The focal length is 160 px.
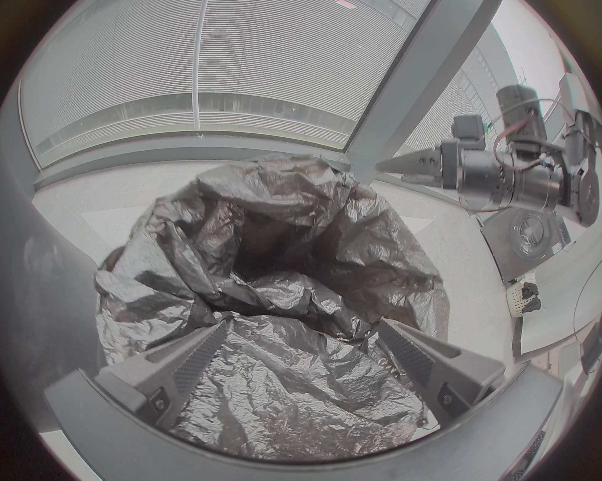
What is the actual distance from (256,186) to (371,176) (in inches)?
21.05

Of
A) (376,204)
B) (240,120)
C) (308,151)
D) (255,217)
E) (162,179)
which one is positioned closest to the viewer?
(255,217)

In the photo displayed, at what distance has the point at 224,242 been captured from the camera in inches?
4.17

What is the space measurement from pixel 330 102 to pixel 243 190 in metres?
0.538

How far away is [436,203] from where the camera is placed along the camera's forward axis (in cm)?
82.5

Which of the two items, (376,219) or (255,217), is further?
(376,219)

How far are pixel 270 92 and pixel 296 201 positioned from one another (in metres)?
0.478

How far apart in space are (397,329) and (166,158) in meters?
0.627

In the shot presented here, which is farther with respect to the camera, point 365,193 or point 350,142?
point 350,142

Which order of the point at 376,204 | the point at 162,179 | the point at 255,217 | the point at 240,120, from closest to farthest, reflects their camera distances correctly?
the point at 255,217 → the point at 376,204 → the point at 162,179 → the point at 240,120

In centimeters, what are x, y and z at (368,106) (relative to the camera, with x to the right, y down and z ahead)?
(22.8, -45.7, 42.6)

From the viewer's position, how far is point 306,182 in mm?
119

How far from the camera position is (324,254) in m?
0.172

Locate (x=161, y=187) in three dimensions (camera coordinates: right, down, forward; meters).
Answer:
(-0.369, -0.143, 0.338)

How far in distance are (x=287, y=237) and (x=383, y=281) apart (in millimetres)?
98

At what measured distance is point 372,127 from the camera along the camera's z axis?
17.22 inches

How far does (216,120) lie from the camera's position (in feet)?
1.298

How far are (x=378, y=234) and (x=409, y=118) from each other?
443mm

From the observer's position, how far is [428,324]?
94 millimetres

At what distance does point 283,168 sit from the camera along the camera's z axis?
118mm

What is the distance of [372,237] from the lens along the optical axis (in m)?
0.143

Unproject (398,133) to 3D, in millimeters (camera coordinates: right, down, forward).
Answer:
(281, -313, 371)

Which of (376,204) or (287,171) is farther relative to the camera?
(376,204)
